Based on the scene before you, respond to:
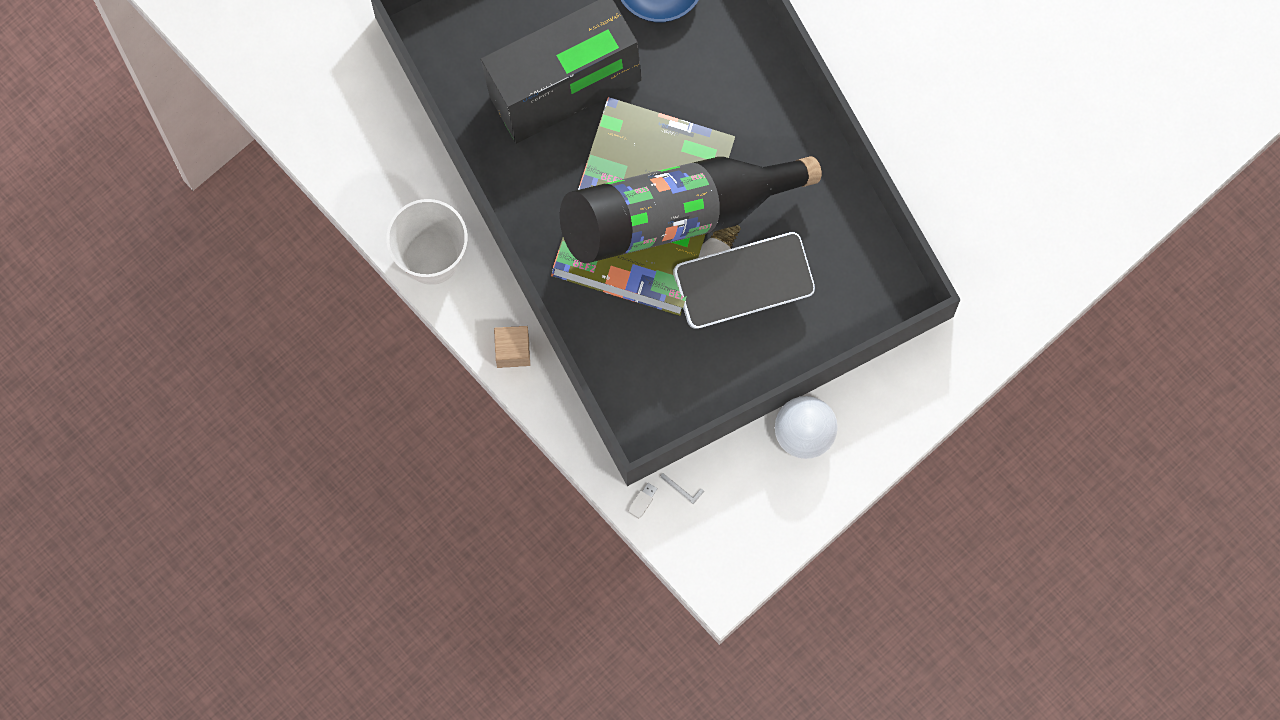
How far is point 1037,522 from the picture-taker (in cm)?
417.2

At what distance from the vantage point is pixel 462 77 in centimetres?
335.5

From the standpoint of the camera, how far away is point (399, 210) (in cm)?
323.9

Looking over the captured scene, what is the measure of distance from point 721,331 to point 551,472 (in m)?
0.945

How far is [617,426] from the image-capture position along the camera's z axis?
10.701ft

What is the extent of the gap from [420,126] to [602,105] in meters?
0.202

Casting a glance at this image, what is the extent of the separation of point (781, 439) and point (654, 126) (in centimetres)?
36.8

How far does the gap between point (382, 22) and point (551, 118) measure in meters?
0.212

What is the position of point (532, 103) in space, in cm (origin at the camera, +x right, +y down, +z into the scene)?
(-11.5, -27.5, 325.9)

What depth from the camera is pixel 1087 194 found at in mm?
3326

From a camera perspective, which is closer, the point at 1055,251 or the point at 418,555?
the point at 1055,251

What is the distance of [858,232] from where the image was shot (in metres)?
3.313

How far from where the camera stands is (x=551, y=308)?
329.3cm

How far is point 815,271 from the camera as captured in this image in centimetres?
330.2

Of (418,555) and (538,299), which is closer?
(538,299)

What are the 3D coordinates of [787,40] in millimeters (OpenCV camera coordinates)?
(163, -354, 3365)

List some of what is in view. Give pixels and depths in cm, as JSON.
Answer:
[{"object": "USB stick", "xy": [642, 501], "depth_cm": 323.6}, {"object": "cup", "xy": [427, 240], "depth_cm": 331.0}]

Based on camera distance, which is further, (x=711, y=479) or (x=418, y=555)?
(x=418, y=555)
